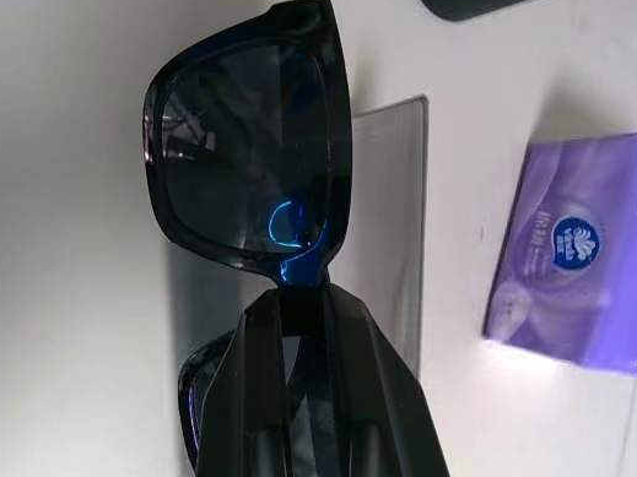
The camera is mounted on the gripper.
Question: Am I right that the black sunglasses is wider than 0.09 m?
Answer: No.

Question: How far off is the black sunglasses from whoever took this picture (meters)? Roughly is fine.
Answer: 0.12 m.

